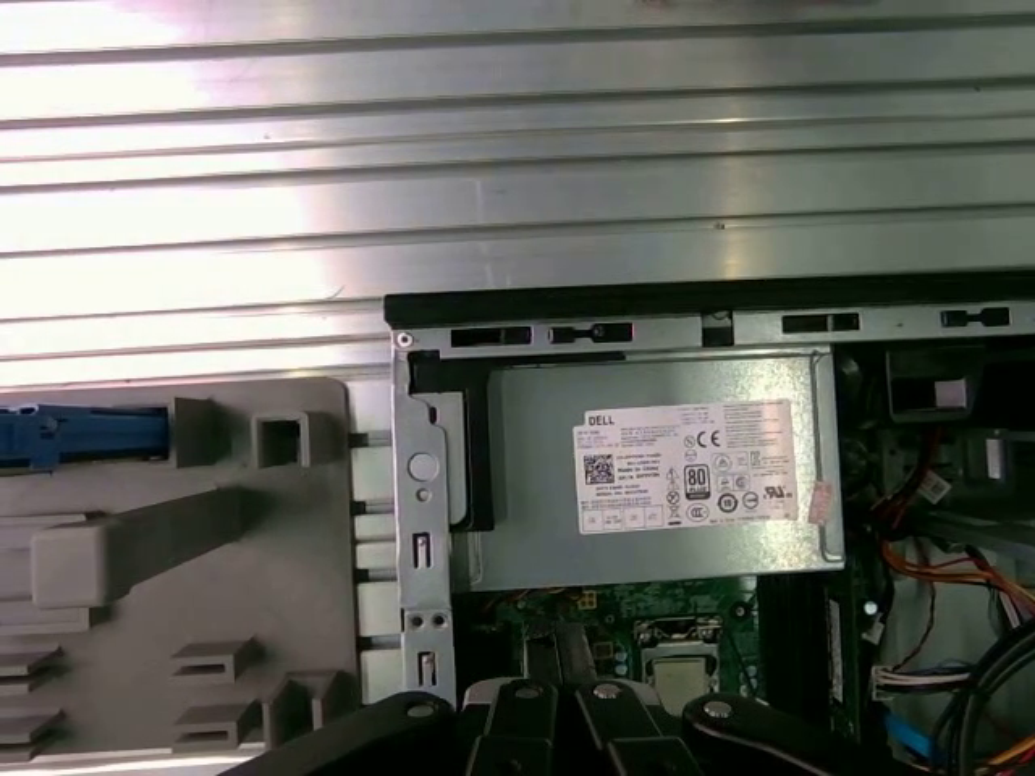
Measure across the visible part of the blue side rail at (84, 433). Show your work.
Actual span ≈ 2.3 cm
Edge pixels: (84, 408), (84, 461)
Apparent span = 461 - 408 = 53 px
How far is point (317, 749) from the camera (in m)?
0.091
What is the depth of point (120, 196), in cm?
37.9
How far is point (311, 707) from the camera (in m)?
0.348
